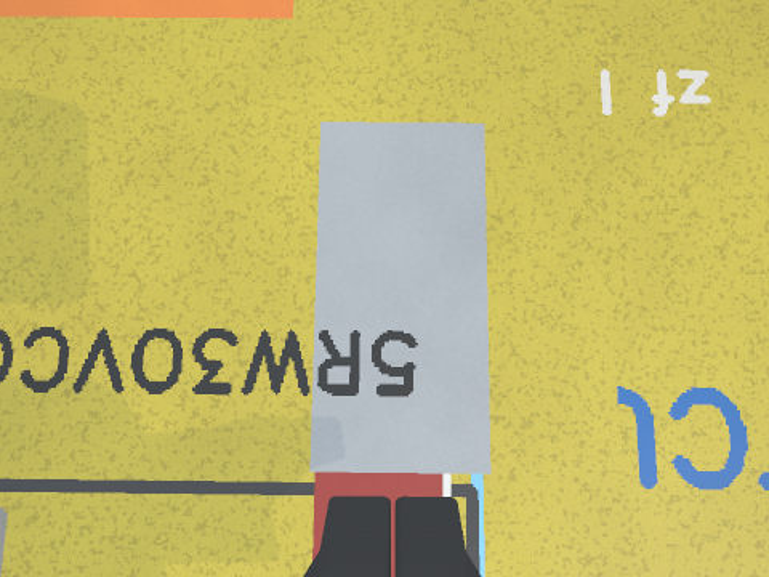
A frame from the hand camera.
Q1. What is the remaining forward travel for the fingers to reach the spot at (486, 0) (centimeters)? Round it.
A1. 9 cm

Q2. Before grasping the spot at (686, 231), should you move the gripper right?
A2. yes

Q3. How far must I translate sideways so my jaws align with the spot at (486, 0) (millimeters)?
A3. right by 23 mm

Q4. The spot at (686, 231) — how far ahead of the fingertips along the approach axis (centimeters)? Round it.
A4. 6 cm

